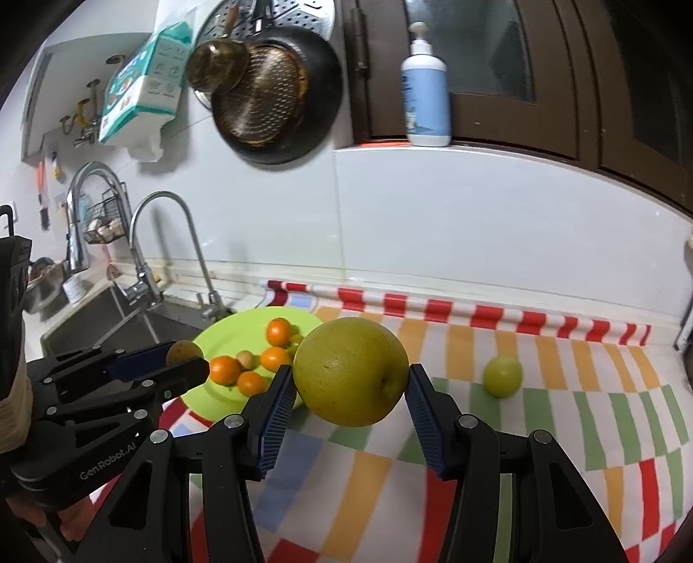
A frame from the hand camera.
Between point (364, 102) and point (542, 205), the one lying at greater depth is point (364, 102).
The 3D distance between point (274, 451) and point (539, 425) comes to 28.4 cm.
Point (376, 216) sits 36.3 cm from the camera.
